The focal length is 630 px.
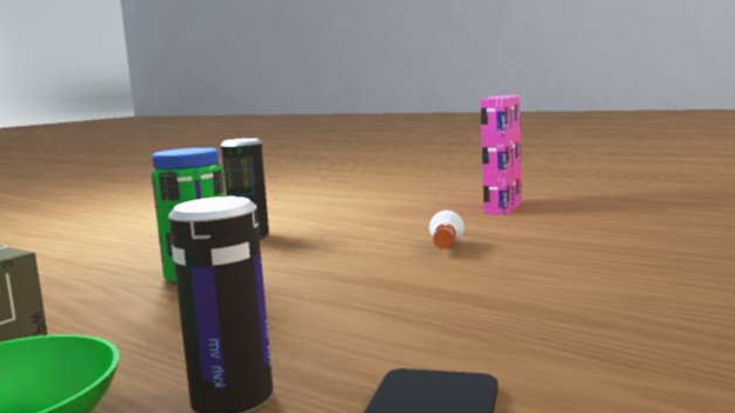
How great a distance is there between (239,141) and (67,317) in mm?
312

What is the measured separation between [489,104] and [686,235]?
0.318 m

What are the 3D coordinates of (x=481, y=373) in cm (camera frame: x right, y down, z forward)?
(7.7, 11.2, 42.5)

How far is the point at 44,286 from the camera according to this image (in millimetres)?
725

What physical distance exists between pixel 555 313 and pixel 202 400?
0.974 feet

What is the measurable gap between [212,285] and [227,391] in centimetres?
6.9

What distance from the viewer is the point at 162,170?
67.2 centimetres

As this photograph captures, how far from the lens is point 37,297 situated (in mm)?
567

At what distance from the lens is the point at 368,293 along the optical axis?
62.5 cm

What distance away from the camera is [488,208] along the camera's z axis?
0.931m

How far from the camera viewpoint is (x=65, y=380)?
0.454 metres

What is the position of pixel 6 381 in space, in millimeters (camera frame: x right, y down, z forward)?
(-245, 119, 455)

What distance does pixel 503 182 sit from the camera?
913mm

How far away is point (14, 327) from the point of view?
0.555 metres

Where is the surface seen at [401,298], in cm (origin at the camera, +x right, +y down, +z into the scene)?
(3.3, 8.7, 60.5)

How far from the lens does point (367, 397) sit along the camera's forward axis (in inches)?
16.68
